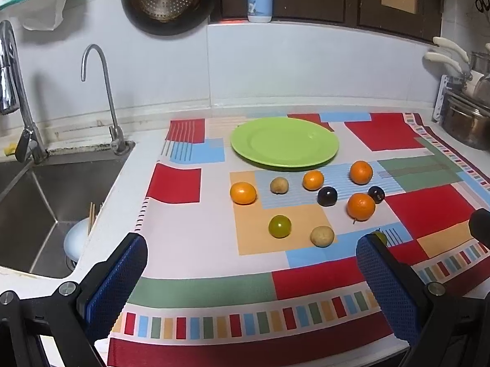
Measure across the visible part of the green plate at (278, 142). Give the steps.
Actual size ≈ 21.8 cm
Edges: (230, 141), (338, 143)
Size in the image = √((338 - 230)² + (143 - 141)²) = 108 px
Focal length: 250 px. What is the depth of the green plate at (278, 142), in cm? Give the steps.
Distance from the camera = focal length × actual size / size in the image = 250 × 21.8 / 108 = 50.5 cm
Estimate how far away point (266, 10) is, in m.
0.518
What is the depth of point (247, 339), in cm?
19.7
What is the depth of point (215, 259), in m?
0.282
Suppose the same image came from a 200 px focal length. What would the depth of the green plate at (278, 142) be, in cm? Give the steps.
Distance from the camera = focal length × actual size / size in the image = 200 × 21.8 / 108 = 40.4 cm
